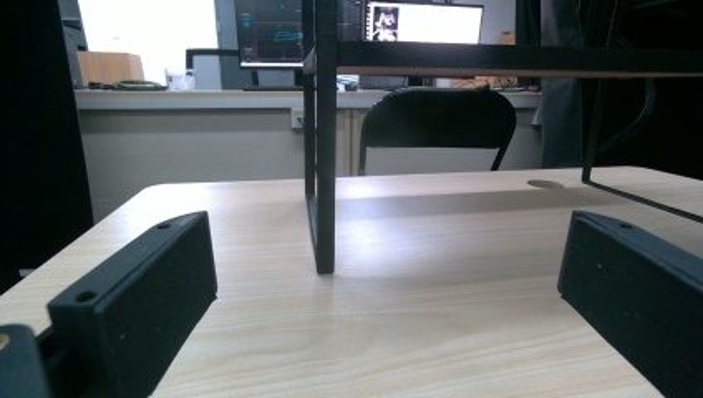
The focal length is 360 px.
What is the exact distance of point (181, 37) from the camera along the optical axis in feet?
11.426

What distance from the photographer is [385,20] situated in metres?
1.787

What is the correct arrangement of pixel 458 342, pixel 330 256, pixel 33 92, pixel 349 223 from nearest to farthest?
1. pixel 458 342
2. pixel 330 256
3. pixel 349 223
4. pixel 33 92

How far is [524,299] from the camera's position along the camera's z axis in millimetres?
241

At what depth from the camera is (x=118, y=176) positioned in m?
1.267

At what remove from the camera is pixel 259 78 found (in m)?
2.230

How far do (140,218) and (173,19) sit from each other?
3.808 meters

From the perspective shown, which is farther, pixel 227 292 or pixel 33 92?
pixel 33 92

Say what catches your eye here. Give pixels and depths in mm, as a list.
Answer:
- black chair [436, 125]: 875 mm

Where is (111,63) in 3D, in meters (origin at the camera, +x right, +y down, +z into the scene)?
(-2.176, -1.234, 3.246)

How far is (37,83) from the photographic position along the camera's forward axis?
1018 millimetres

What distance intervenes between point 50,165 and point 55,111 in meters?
0.157

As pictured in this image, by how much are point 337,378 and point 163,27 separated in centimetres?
412.7

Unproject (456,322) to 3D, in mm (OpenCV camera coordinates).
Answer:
(64, 74, 218)

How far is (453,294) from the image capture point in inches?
9.77

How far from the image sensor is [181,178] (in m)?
1.291

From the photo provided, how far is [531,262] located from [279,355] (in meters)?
0.213

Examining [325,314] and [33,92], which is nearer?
[325,314]
